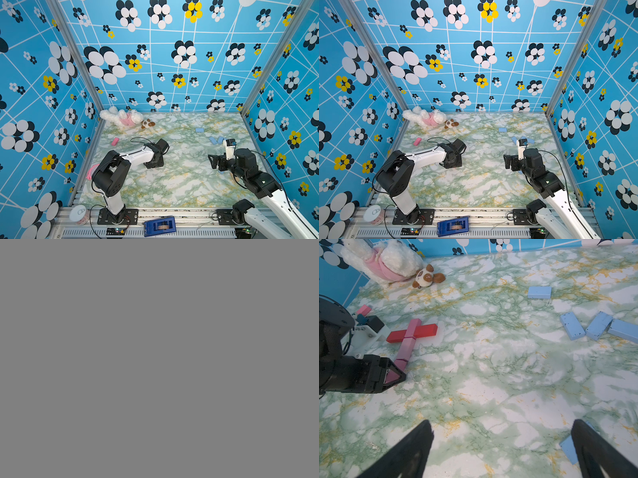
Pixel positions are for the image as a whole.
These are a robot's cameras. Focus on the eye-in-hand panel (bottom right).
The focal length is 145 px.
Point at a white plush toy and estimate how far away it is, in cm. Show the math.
Location: (395, 260)
Edge pixels: (367, 274), (390, 239)
Size in the image = sqrt((390 - 367)^2 + (274 - 239)^2) = 42 px
True size: about 14.4 cm
Depth = focal length * true size / size in the image = 145 * 14.4 / 42 = 49.7 cm
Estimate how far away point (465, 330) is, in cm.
39.4
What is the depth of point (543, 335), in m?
0.341
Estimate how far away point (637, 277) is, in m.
0.369
